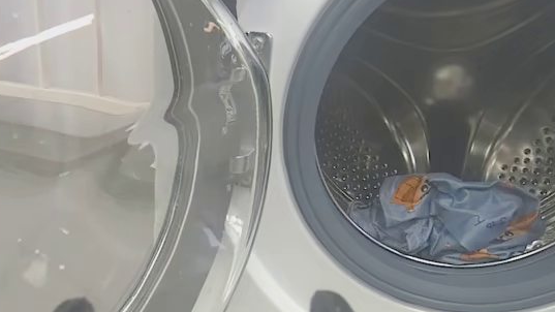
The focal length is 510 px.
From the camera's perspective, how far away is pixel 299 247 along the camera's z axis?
55.2 cm

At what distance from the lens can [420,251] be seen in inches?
23.81

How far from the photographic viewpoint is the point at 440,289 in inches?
20.53

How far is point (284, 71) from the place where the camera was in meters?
0.510

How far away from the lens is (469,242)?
583 millimetres

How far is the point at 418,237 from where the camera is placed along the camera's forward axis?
601 millimetres

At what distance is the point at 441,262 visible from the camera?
587 mm

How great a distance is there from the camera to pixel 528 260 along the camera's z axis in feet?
1.788

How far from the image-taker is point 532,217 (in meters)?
0.568
